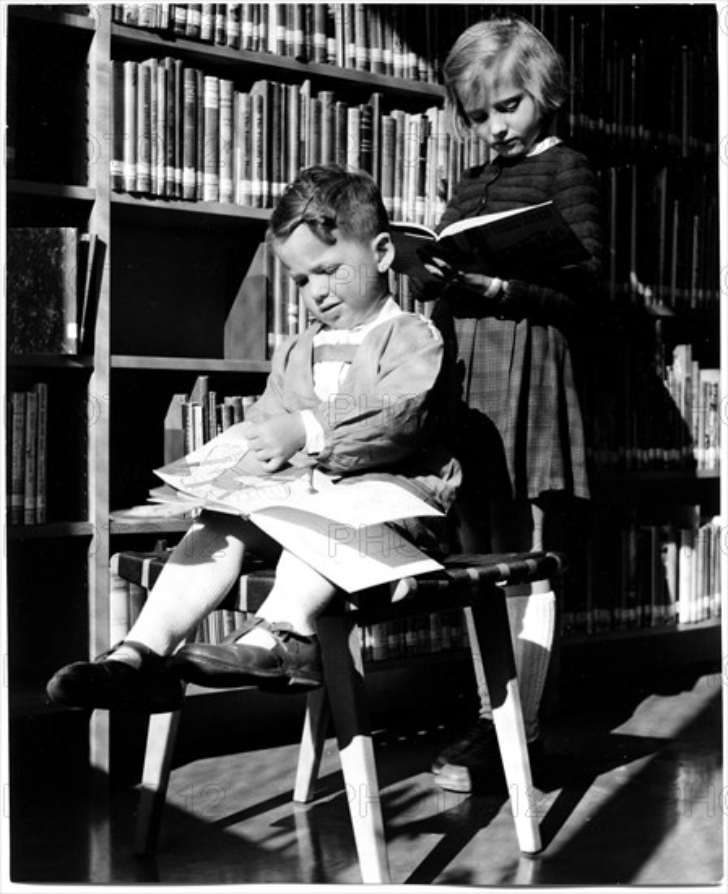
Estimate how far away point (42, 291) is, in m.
2.287
